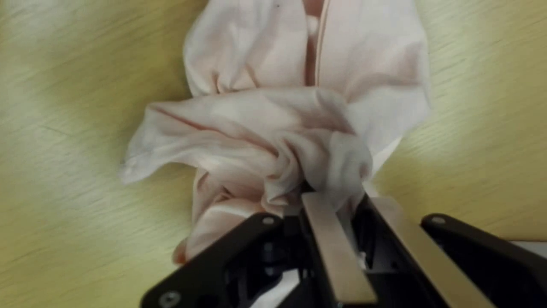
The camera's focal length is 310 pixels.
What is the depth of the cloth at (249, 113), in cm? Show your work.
Real span ≈ 16.8 cm
Edges: (126, 155), (427, 55)
Span in pixels = sqrt((427 - 126)^2 + (155 - 55)^2) = 317 px
Distance from the camera = focal length * real span / span in pixels = 310 * 16.8 / 317 = 16.4 cm
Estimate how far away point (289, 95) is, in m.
0.15
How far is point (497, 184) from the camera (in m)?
0.23
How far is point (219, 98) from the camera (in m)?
0.16
